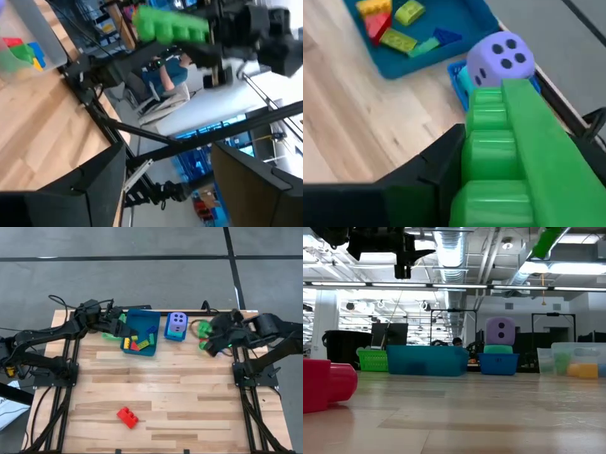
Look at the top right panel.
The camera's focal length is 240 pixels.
Teleop here — fingers closer to the long green brick at 511,148 or the purple dice at 502,57?
=> The long green brick
